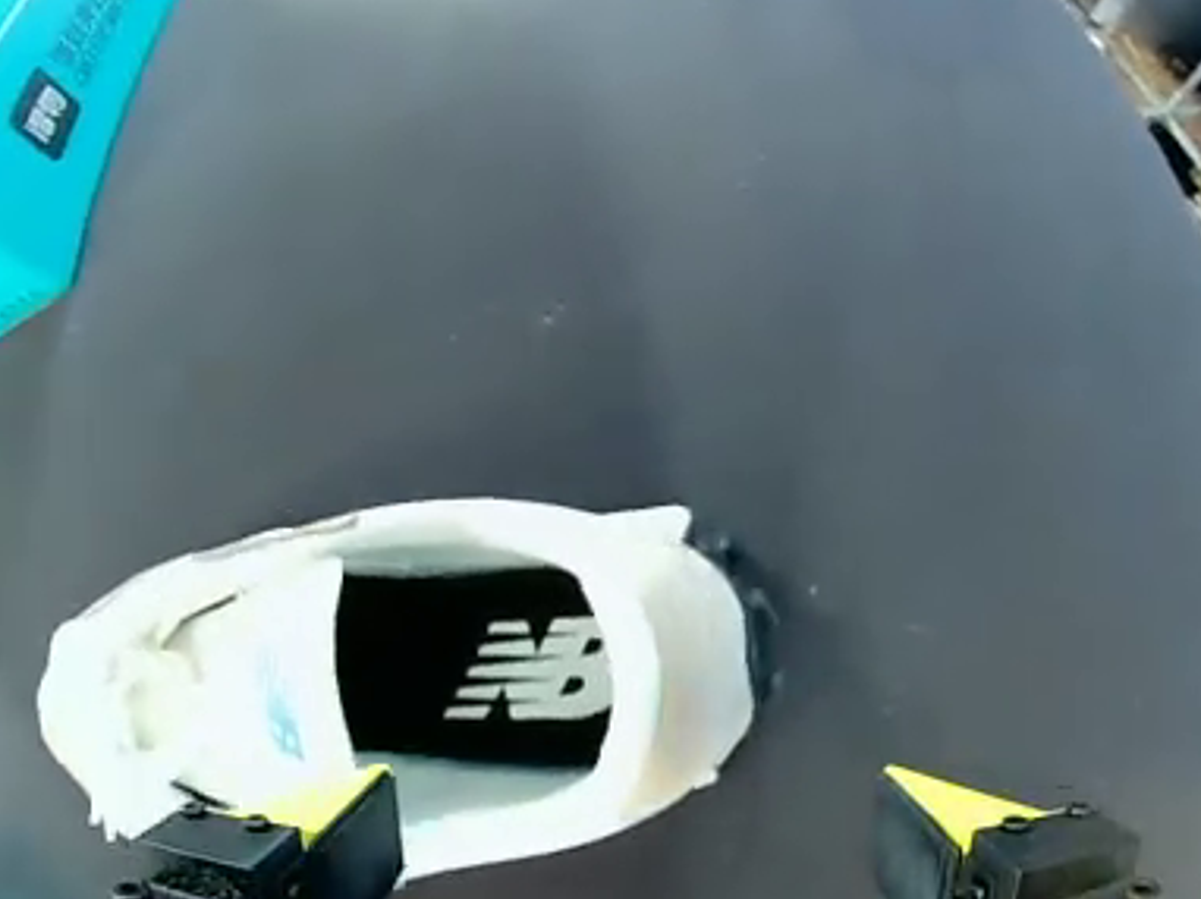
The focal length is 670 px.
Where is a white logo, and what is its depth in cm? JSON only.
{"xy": [558, 677], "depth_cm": 18.7}
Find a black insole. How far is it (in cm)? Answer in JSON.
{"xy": [479, 667], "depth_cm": 19.0}
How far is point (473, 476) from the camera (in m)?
0.241
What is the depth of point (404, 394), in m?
0.248
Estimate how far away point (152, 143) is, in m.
0.289
